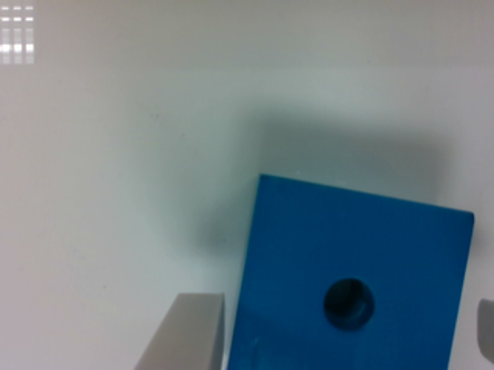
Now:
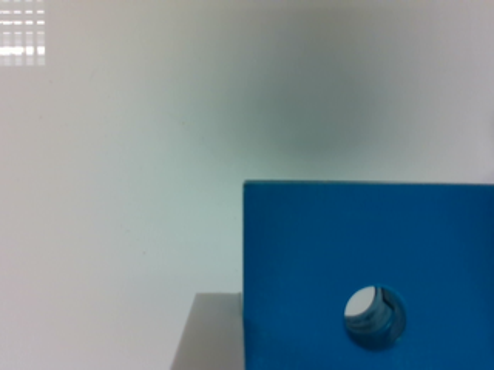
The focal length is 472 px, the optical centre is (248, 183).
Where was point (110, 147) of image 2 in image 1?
[61, 147]
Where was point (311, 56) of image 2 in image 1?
[324, 28]
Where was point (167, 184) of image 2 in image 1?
[136, 196]
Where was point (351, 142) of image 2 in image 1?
[376, 141]
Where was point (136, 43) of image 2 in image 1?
[95, 12]
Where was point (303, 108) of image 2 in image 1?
[314, 97]
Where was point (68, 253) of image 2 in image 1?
[7, 286]
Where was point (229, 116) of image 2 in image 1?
[217, 107]
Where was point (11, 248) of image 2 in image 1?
out of view
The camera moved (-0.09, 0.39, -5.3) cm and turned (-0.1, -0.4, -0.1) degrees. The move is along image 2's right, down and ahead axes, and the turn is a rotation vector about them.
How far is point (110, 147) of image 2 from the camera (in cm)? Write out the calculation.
Match in image 1: (61, 147)
Lens distortion: small
Without the rotation = (61, 147) rotated by (0.1, 0.4, 0.1) degrees = (65, 146)
Shift in x = 65 - 110 = -45 px
Pixels from centre = 65 - 248 = -183 px
Depth = (focal length · move right - pixels from centre · move ahead) / shift = (472 · (-0.09) - (-183) · (-5.3)) / (-45) = (-42.48 - 969.9) / (-45) = -1012.38 / (-45) = 22.5 cm
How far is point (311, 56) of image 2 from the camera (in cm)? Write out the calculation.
Match in image 1: (324, 28)
Lens distortion: small
Without the rotation = (324, 28) rotated by (0.1, 0.4, 0.1) degrees = (328, 27)
Shift in y = 27 - 56 = -29 px
Pixels from centre = 27 - 183 = -156 px
Depth = (focal length · move down - pixels from centre · move ahead) / shift = (472 · 0.39 - (-156) · (-5.3)) / (-29) = (184.08 - 826.8) / (-29) = -642.72 / (-29) = 22.2 cm
